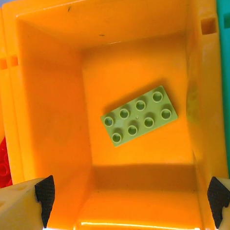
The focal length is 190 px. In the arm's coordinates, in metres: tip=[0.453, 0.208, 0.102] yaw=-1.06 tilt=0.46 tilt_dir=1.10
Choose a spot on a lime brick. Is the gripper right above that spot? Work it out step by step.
Lime brick: at (139, 115)
Going straight down, the gripper lands at: (154, 147)
Gap right in the picture ≈ -0.013 m
Gap up in the picture ≈ 0.029 m
Picture right, in the arm's axes = (cos(yaw), sin(yaw)) = (cos(-1.06), sin(-1.06)) = (0.489, -0.872)
Picture up, in the arm's axes = (-sin(yaw), cos(yaw)) = (0.872, 0.489)
Move = gap right * picture right + gap up * picture up = -0.013 * (0.489, -0.872) + 0.029 * (0.872, 0.489) = (0.019, 0.026) m
Target = tip + move = (0.453, 0.208) + (0.019, 0.026) = (0.472, 0.234) m
Length of the move = sqrt(0.019^2 + 0.026^2) = 0.032 m
Lined up (within 0.02 m)? 0.032 >= 0.02, so no
